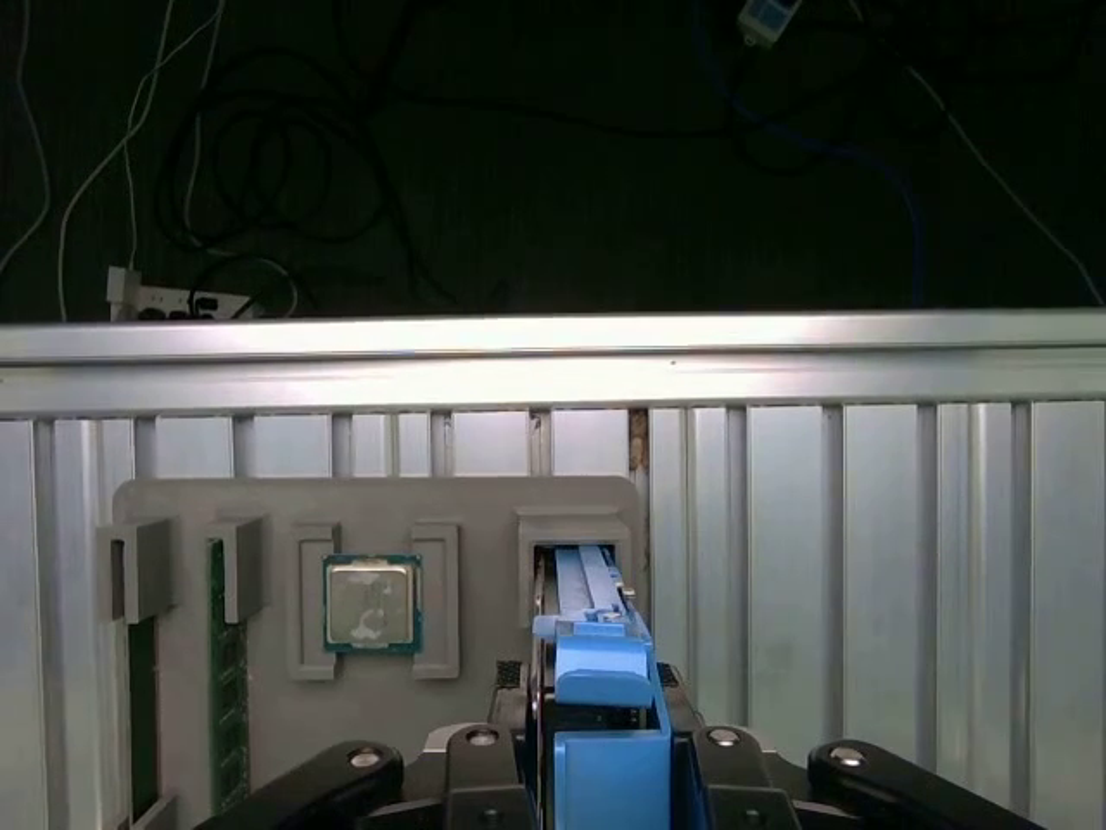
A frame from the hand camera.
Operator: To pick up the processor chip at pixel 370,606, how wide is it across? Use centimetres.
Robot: About 3.6 centimetres.
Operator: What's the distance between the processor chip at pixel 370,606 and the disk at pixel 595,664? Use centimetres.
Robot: Estimated: 15.0 centimetres.
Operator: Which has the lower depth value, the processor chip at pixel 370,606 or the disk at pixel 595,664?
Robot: Pretty sure it's the disk.
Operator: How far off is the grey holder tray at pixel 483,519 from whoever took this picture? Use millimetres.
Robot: The grey holder tray at pixel 483,519 sits about 269 millimetres away.
